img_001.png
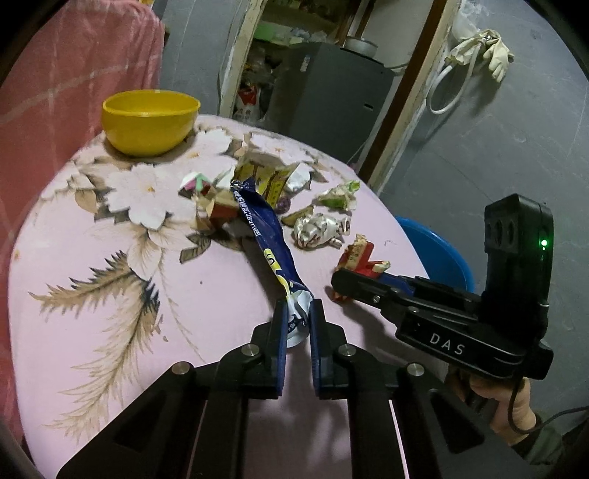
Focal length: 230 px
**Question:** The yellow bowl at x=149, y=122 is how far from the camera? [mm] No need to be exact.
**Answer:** approximately 174 mm

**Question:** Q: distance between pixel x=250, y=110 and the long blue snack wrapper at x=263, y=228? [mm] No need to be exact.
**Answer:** approximately 1548 mm

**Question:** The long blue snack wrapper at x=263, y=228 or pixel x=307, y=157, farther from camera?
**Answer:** pixel x=307, y=157

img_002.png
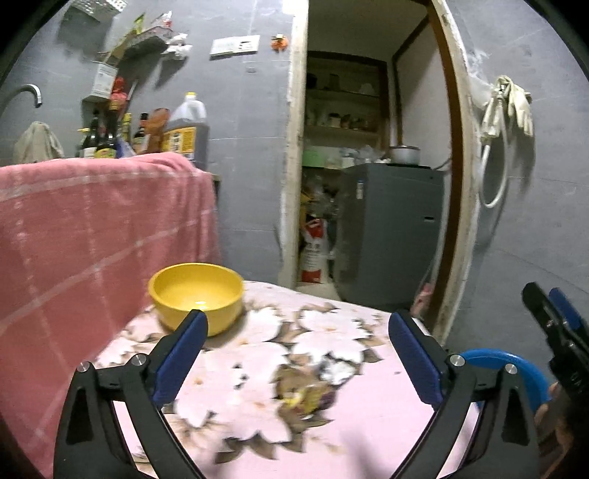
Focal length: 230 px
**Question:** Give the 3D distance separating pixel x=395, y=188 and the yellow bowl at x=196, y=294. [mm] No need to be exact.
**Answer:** approximately 1021 mm

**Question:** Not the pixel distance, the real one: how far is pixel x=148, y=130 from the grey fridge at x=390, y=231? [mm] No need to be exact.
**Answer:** approximately 1116 mm

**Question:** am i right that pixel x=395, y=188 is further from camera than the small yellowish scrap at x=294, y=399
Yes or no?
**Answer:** yes

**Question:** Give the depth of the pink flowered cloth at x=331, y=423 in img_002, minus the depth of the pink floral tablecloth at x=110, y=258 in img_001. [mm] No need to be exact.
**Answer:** 55 mm

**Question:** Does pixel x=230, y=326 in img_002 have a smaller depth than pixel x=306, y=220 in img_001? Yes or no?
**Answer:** no

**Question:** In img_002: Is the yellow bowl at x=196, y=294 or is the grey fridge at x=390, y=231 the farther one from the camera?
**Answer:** the grey fridge

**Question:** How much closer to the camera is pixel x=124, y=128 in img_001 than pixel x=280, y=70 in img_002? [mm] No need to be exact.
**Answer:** 409 mm

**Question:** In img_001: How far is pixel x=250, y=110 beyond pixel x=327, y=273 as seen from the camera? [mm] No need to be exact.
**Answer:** approximately 1156 mm

